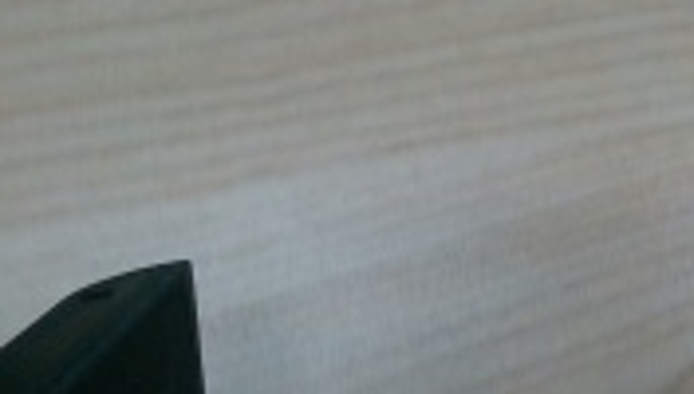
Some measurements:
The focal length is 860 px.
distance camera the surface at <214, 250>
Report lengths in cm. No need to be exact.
14 centimetres.
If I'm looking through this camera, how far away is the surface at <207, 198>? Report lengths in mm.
144 millimetres.
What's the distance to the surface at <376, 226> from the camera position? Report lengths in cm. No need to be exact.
14 centimetres.
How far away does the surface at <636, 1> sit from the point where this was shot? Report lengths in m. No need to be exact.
0.16 metres.
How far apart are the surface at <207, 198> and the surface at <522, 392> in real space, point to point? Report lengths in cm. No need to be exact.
6 centimetres.
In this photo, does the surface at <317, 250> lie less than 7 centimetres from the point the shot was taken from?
No.
